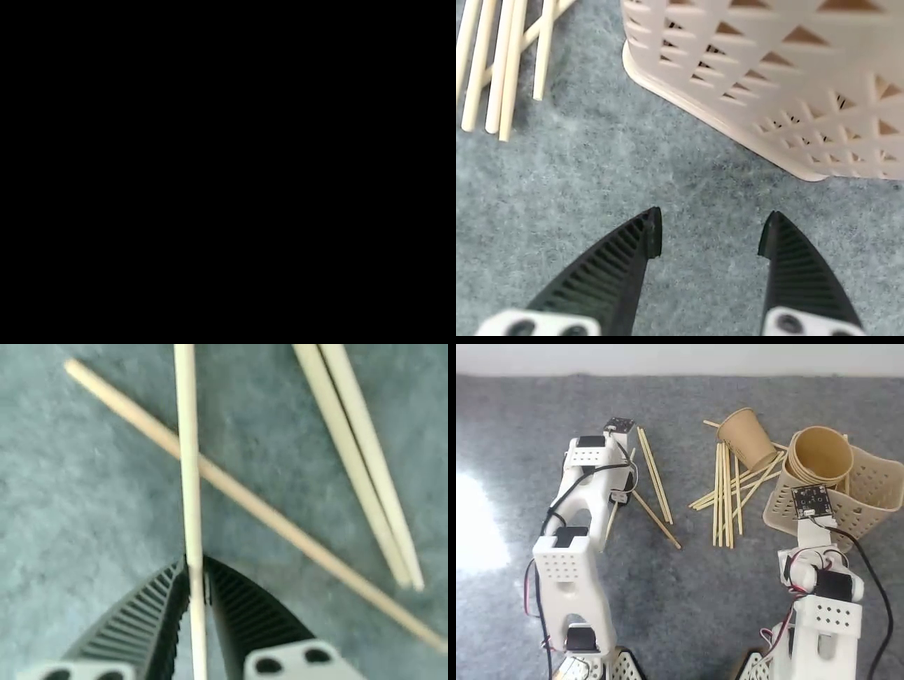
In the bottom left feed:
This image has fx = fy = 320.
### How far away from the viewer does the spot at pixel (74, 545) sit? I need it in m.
Around 0.138 m

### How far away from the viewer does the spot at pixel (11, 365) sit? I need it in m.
Around 0.103 m

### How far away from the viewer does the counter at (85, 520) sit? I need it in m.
Around 0.131 m

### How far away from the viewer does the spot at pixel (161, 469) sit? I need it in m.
Around 0.121 m

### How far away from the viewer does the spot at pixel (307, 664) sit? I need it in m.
Around 0.073 m

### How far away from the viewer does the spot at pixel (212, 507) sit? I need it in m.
Around 0.131 m

